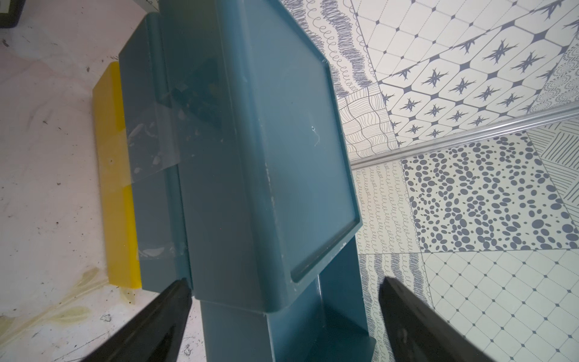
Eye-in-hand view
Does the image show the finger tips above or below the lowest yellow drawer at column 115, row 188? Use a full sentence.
The finger tips appear below the lowest yellow drawer at column 115, row 188 in the image.
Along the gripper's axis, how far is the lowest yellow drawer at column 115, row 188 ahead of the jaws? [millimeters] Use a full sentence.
Moving straight along its axis, the tool tip reaches the level of the lowest yellow drawer at column 115, row 188 after 105 millimeters.
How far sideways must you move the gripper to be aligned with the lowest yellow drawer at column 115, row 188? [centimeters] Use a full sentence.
Lining my fingers up with the lowest yellow drawer at column 115, row 188 takes a sideways move of 16.1 centimeters left.
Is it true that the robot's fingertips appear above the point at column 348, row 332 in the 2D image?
Yes.
